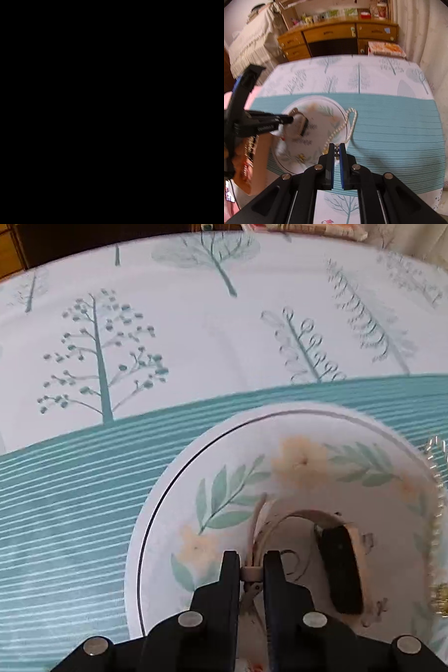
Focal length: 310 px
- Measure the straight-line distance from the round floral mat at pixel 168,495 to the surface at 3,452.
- roughly 0.110 metres
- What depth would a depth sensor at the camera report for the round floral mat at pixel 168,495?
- About 0.147 metres from the camera.
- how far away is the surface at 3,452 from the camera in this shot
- About 0.150 metres.
